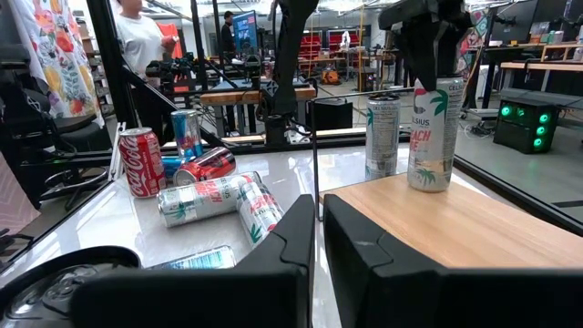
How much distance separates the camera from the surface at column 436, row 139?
38.4 centimeters.

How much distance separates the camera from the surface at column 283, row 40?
62.5 centimeters.

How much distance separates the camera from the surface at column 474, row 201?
37.7 centimeters.

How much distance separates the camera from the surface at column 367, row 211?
36.3 centimeters.

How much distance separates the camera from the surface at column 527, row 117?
289.6 centimeters.

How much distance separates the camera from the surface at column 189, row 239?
41.4 centimeters.

